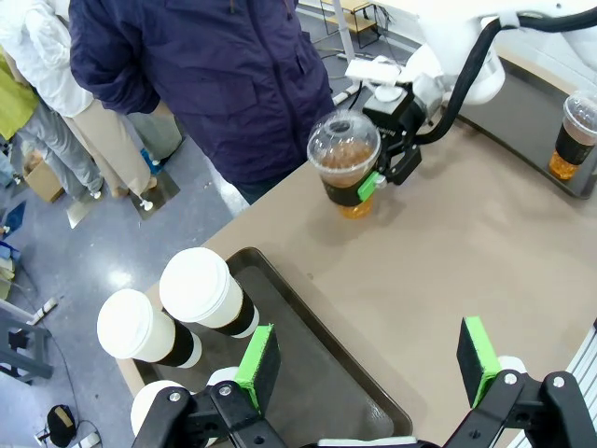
> Setting something down next to the iced coffee cup at (345, 142) but not between the white cup at (200, 293) and the iced coffee cup at (345, 142), which side of the iced coffee cup at (345, 142) should it go, right or left?
right
> Taking horizontal pixel position as a number rising toward the right, does the white cup at (200, 293) score lower than the iced coffee cup at (345, 142)?
yes
